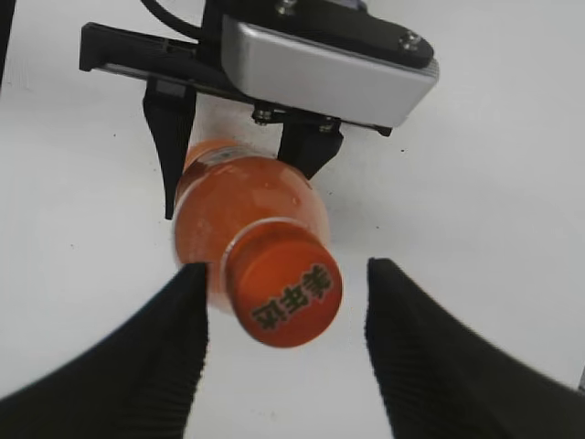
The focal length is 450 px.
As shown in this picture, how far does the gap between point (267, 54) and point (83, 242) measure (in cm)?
25.2

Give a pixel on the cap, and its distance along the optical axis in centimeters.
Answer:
[283, 293], 11.2 centimeters

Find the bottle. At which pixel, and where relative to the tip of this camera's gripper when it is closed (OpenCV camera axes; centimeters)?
(248,206), offset (-1.3, -2.4, 1.7)

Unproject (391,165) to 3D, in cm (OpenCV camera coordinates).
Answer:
(8.2, -3.2, 38.1)

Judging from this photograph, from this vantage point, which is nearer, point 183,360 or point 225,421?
point 183,360

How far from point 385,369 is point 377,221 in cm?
28.6

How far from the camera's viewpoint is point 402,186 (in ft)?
1.27

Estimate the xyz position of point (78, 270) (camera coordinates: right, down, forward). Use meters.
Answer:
(-0.159, 0.050, 0.332)

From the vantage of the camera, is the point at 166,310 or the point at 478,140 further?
the point at 478,140

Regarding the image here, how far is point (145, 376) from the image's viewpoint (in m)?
0.07

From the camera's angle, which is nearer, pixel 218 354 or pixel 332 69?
pixel 332 69

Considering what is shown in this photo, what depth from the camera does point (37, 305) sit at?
0.33 m

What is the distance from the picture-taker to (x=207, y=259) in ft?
0.43

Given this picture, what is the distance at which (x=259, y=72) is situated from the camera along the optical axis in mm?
142

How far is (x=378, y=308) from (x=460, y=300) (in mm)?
345

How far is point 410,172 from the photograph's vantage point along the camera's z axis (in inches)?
15.19

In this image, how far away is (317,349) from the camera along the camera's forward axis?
0.39m

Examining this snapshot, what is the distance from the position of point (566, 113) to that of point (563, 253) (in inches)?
5.26

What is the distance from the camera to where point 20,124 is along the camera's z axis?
306 mm
